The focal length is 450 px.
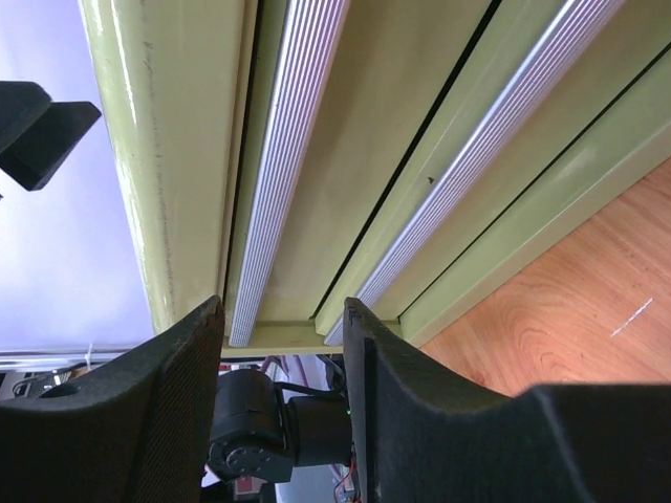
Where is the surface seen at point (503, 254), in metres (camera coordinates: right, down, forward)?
(0.079, 0.001, 0.219)

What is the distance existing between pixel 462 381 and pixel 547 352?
14.9cm

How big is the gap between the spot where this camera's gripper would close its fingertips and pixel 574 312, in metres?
0.13

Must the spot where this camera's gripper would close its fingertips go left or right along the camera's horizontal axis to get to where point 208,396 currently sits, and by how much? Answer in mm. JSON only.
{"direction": "left", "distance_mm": 19}

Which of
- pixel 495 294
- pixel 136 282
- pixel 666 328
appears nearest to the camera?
pixel 666 328

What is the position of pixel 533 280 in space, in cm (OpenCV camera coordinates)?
(9.3, 1.4, 22.1)

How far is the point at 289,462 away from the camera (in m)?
0.38

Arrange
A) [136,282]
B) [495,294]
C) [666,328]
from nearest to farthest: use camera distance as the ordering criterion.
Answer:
[666,328], [495,294], [136,282]

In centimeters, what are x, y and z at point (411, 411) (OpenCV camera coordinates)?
(1.0, 2.2, 6.4)

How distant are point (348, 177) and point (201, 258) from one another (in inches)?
2.27

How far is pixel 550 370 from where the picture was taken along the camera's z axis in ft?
0.69

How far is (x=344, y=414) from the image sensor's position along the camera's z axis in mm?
418

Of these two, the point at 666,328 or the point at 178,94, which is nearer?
the point at 178,94

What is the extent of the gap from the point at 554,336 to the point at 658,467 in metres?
0.19

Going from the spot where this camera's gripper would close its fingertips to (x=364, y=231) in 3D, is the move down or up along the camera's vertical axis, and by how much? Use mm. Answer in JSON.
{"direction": "up", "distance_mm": 27}

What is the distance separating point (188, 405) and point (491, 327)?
190 mm

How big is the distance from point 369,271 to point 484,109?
0.09 metres

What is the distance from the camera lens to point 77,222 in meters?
0.57

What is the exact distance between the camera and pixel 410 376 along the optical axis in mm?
83

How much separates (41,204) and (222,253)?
20.21 inches

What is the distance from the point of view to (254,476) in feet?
1.24

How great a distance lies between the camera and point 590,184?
0.572 ft

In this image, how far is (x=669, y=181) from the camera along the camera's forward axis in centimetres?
15.9

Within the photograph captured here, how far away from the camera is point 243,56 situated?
9.6 centimetres

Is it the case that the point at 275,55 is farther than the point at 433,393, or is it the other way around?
the point at 275,55

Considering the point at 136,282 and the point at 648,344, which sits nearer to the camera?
the point at 648,344

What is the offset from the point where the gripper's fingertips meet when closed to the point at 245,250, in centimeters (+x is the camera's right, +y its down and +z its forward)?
(-1.5, -1.9, 1.1)
